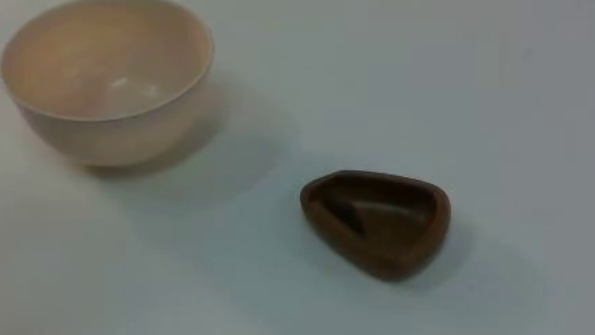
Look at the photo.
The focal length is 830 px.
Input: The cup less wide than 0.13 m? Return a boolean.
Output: True
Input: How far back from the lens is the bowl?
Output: 0.633 m.
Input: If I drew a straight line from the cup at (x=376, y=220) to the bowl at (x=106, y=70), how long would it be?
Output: 0.245 m.
